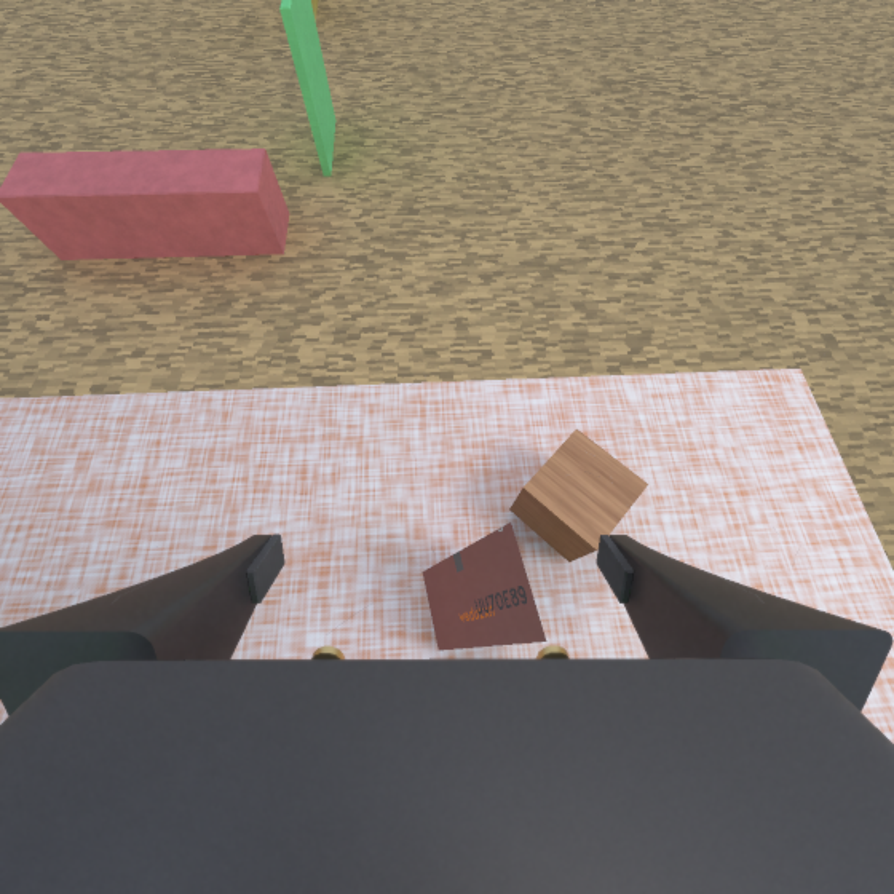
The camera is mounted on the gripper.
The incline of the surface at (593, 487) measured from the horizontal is 0 degrees.
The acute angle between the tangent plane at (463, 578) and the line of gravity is 22 degrees.
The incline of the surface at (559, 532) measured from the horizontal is 90 degrees.
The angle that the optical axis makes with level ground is 67 degrees.
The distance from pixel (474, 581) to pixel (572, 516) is 73 millimetres.
